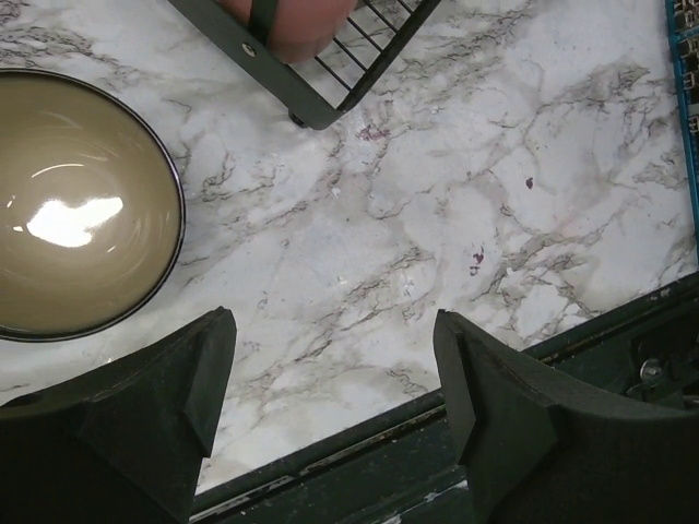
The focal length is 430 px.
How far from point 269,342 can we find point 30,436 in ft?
0.818

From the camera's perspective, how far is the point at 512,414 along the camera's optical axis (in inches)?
3.17

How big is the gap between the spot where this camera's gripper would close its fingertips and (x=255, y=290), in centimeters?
15.9

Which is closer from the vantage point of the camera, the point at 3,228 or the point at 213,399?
the point at 213,399

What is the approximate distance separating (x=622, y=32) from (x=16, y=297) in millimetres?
498

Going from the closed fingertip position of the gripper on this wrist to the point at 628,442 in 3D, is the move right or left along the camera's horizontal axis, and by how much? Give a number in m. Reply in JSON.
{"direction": "right", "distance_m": 0.037}

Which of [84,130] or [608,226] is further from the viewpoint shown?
[608,226]

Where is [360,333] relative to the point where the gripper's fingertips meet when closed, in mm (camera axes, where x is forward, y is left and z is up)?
(175, -13, -31)

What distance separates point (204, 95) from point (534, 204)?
27.3 centimetres

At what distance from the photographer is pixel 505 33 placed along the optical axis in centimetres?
34.1

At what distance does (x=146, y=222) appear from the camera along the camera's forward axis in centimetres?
24.2

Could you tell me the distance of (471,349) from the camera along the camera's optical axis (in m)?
0.108

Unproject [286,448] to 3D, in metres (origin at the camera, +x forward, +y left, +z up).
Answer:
(0.314, 0.049, -0.133)

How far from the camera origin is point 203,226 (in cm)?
28.1

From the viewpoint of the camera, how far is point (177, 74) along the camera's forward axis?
0.875 ft

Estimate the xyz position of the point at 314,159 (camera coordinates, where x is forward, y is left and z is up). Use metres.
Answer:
(0.300, 0.027, 0.075)

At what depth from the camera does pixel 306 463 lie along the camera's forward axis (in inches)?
12.63

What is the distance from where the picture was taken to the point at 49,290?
229mm

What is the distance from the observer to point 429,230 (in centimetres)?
33.5

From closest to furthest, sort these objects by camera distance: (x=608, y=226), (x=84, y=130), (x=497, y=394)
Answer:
(x=497, y=394)
(x=84, y=130)
(x=608, y=226)

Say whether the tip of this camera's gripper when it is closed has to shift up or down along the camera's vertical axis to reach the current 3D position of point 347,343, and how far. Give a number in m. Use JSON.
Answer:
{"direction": "down", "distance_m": 0.038}

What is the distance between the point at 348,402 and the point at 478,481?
9.16 inches

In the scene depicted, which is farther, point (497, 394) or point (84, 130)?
point (84, 130)

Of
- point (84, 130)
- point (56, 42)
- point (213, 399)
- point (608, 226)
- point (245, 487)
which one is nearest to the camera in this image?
point (213, 399)

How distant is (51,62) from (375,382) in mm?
296

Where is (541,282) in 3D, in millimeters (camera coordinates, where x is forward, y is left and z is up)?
(376, -166, -13)

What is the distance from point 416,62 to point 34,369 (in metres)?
0.329
